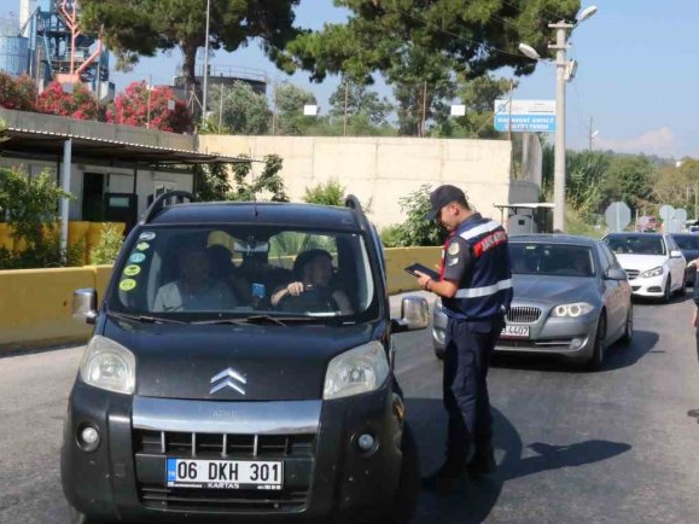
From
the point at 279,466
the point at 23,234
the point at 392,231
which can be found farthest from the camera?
the point at 392,231

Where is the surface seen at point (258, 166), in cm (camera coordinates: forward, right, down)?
(4040, -334, -354)

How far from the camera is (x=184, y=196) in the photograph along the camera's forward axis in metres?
7.61

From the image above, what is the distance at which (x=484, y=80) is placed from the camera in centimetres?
5088

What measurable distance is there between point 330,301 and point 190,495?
1443mm

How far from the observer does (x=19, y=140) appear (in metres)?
24.0

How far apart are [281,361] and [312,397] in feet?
0.77

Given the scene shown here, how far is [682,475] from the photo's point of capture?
7.45 metres

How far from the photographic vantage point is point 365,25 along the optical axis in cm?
4928

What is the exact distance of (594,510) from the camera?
6366 mm

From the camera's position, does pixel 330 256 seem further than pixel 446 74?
No

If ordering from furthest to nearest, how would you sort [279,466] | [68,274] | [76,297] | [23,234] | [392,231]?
[392,231] → [23,234] → [68,274] → [76,297] → [279,466]

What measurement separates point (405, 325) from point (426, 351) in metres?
7.84

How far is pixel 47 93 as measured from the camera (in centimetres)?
4076

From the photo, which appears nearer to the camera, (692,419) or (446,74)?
(692,419)

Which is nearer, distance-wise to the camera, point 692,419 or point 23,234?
point 692,419

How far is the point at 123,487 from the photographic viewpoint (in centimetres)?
490

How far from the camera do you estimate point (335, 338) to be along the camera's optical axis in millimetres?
5370

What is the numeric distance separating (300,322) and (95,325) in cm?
106

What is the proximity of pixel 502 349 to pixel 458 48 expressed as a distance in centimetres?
3846

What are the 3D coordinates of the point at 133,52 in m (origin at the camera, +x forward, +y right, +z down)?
(48.96, -9.69, -9.39)

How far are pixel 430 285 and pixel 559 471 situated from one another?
5.75ft

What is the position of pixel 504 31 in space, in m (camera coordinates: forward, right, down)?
(48.08, 6.79, -10.10)
